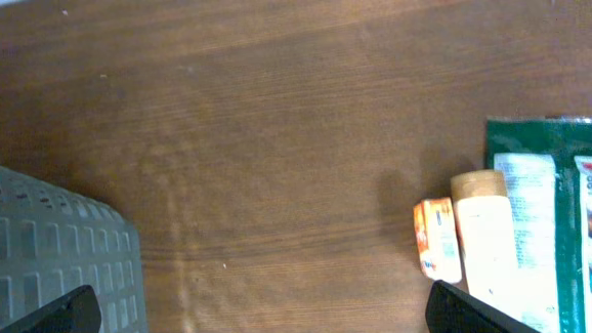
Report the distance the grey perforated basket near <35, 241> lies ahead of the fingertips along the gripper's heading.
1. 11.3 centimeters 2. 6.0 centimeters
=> 1
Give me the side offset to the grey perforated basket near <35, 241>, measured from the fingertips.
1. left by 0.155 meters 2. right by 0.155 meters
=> 1
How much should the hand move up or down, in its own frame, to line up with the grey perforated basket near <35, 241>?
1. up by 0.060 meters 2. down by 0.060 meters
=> 2
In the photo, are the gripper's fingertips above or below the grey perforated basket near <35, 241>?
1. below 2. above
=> 1
